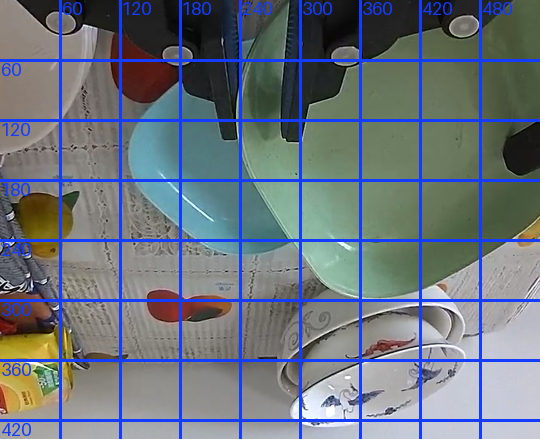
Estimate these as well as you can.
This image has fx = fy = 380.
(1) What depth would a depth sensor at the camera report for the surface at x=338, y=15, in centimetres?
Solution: 6.9 cm
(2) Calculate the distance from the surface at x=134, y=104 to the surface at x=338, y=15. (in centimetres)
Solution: 19.0 cm
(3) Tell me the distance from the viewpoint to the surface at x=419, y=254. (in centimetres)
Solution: 17.2 cm
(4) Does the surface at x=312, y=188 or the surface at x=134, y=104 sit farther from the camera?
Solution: the surface at x=134, y=104
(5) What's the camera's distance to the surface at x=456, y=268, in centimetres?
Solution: 16.4 cm
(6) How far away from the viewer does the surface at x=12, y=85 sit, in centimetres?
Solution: 17.9 cm
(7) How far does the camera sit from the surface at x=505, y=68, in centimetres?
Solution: 13.7 cm
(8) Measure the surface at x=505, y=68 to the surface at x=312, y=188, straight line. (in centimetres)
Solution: 10.5 cm
